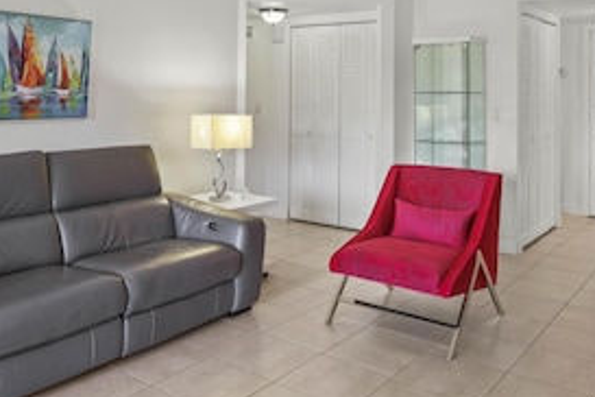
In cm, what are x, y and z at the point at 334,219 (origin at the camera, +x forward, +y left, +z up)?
(646, -35, -17)

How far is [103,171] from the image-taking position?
154 inches

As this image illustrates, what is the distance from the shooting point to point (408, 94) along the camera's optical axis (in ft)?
18.8

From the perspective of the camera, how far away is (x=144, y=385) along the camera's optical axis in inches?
122

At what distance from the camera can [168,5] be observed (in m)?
4.56

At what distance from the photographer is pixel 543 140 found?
246 inches

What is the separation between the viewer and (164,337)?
348 cm

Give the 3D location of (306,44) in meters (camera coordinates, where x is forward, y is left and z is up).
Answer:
(6.27, -0.08, 1.58)

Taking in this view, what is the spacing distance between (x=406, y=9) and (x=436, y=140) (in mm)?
1218

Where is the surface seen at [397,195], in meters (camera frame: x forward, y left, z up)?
(4.34, -0.66, 0.05)

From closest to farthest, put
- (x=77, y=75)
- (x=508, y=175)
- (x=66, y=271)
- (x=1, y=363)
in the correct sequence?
(x=1, y=363), (x=66, y=271), (x=77, y=75), (x=508, y=175)

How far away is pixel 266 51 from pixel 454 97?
2.08 m

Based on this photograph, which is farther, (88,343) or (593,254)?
(593,254)

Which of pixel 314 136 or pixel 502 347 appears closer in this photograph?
pixel 502 347

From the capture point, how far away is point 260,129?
6768 millimetres

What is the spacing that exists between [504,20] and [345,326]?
305 centimetres

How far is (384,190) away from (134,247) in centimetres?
169

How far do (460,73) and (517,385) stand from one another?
10.1ft

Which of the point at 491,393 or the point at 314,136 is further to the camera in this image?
the point at 314,136

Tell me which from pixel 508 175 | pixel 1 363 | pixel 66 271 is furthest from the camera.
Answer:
pixel 508 175

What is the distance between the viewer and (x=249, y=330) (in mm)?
3801

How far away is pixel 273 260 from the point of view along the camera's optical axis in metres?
5.29

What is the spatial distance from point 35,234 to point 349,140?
3454mm
